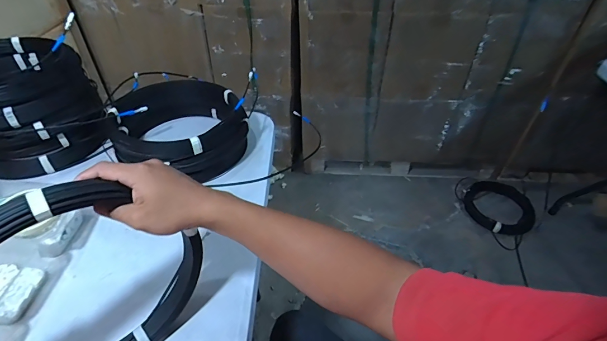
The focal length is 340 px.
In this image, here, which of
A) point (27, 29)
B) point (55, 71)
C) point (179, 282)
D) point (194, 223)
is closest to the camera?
point (194, 223)

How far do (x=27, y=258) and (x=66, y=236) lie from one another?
6.2 cm

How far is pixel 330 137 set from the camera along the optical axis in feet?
5.329

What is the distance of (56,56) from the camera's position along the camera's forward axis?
27.22 inches

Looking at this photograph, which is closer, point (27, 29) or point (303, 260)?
point (303, 260)

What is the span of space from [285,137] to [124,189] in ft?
4.179

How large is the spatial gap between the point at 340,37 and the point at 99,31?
94.2 centimetres

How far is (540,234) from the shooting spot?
4.754ft

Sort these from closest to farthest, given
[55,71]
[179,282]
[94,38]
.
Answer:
[179,282], [55,71], [94,38]

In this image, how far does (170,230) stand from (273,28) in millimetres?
1113

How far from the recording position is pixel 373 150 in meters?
1.666

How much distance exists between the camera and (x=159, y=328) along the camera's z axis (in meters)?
0.489

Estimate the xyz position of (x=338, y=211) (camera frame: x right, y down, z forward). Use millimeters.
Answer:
(163, 188, 1571)

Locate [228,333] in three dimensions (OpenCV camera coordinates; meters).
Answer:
(-0.110, 0.237, 0.500)

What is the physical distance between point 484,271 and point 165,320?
1.276 m

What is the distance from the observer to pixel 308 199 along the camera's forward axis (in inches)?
67.90

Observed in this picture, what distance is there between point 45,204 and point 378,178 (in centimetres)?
151.7

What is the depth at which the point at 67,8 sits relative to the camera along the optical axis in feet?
4.285

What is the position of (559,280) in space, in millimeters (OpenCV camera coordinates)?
(992, 427, 1328)

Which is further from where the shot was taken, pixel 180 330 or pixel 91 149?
pixel 91 149

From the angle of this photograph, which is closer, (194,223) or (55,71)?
(194,223)

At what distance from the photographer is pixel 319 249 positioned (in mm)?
400

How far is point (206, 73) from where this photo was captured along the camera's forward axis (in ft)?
4.666
